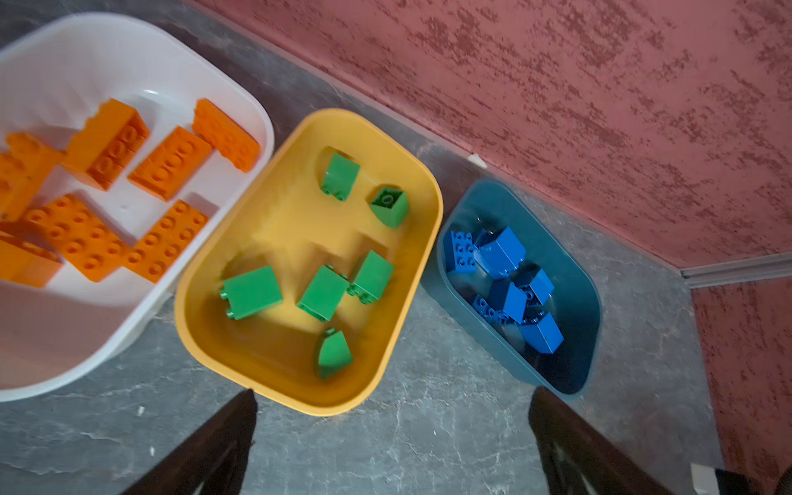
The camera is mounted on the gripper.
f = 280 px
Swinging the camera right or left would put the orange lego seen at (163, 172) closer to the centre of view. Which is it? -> left
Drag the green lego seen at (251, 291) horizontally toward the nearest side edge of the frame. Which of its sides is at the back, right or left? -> right
